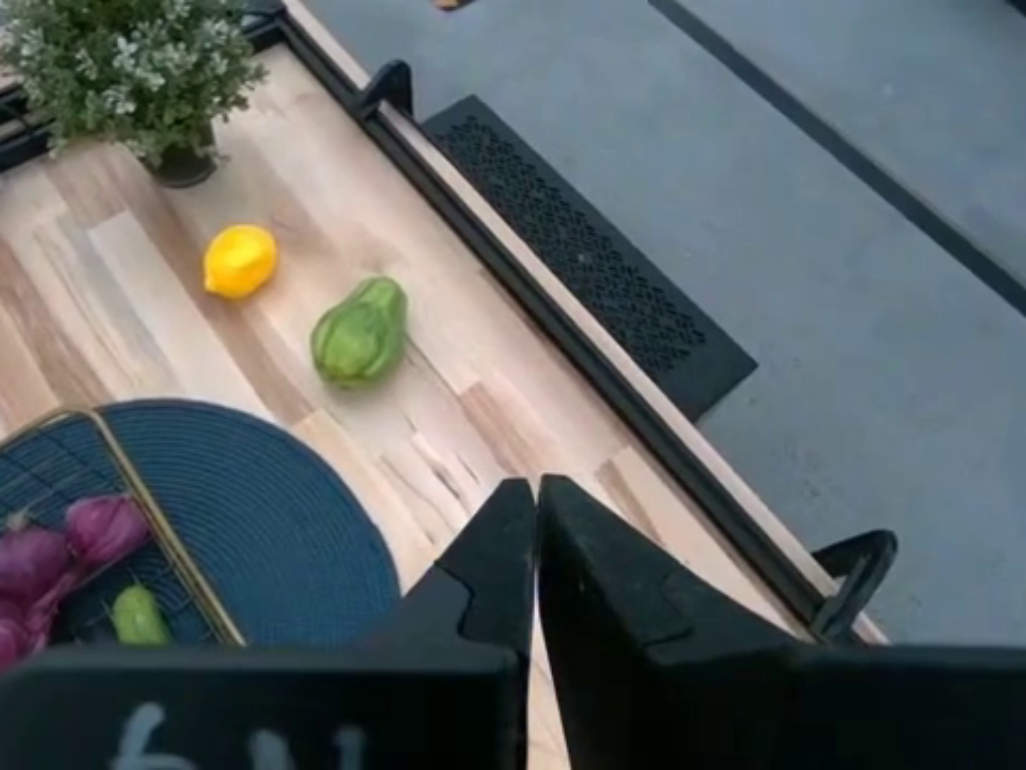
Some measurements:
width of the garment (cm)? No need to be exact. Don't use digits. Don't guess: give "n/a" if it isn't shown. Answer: n/a
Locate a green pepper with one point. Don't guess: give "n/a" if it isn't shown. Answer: (358, 332)
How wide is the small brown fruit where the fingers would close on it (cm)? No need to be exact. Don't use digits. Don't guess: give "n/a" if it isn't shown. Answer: n/a
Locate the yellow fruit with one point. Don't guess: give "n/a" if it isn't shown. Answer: (240, 259)
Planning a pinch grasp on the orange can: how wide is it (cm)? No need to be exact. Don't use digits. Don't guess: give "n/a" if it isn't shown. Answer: n/a
